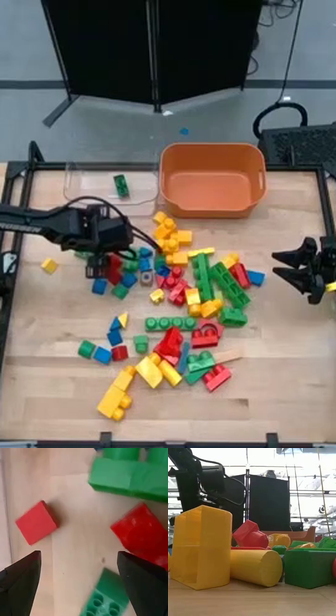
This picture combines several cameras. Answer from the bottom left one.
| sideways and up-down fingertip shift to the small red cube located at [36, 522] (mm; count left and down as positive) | [+39, -16] |
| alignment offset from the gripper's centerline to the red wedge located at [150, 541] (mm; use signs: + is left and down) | [-50, -13] |
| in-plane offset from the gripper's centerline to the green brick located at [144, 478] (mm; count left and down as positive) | [-40, -56] |
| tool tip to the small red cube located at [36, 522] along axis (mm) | 42 |
